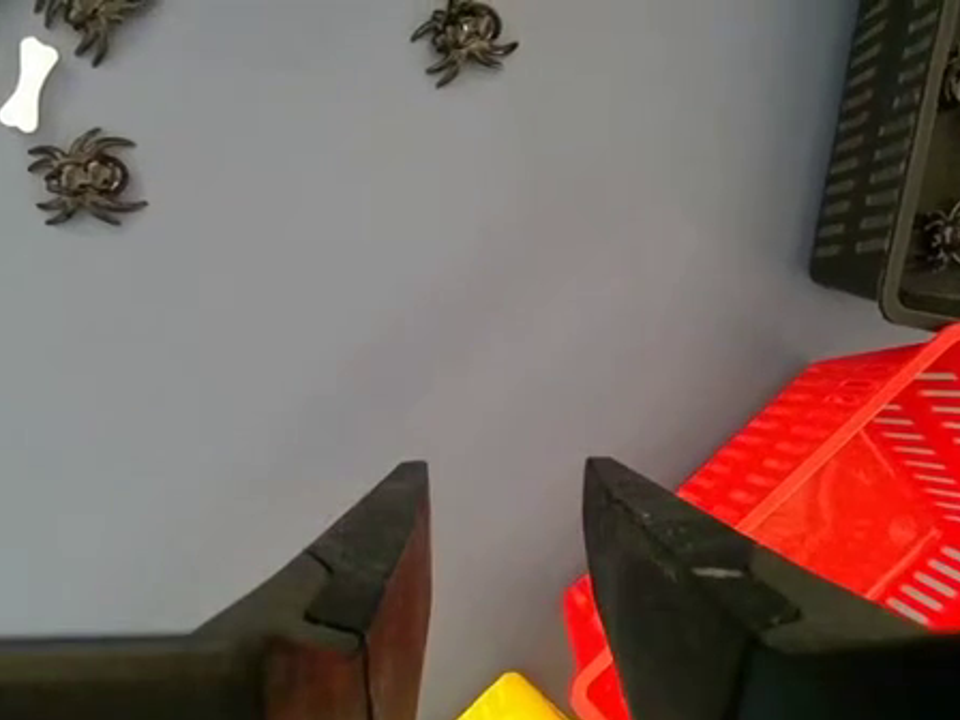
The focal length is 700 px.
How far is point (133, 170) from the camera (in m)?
0.204
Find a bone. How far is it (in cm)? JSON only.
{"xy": [26, 80], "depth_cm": 19.4}
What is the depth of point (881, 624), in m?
0.059
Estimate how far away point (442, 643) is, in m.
0.237
